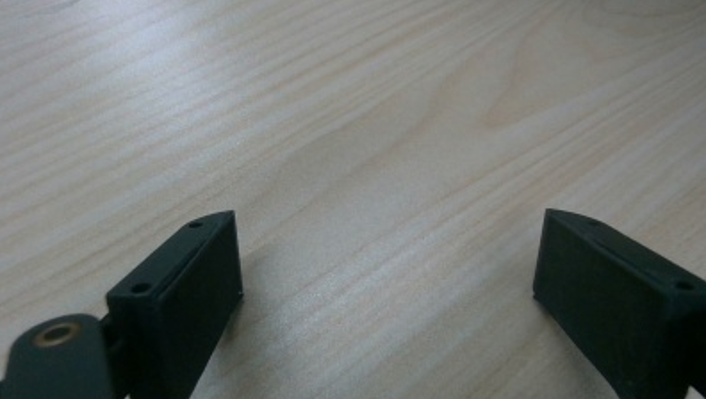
How much distance separates the camera from the spot at pixel (x=558, y=61)?
[1] 74 millimetres
[2] 301 millimetres
[3] 149 millimetres
[4] 608 millimetres
Answer: 3
How much distance separates the camera from the spot at pixel (x=15, y=276)?
[1] 39 millimetres
[2] 65 millimetres
[3] 23 millimetres
[4] 109 millimetres
Answer: 4
How much distance separates the camera from the spot at pixel (x=239, y=362)?
[1] 97 millimetres
[2] 148 millimetres
Answer: 1
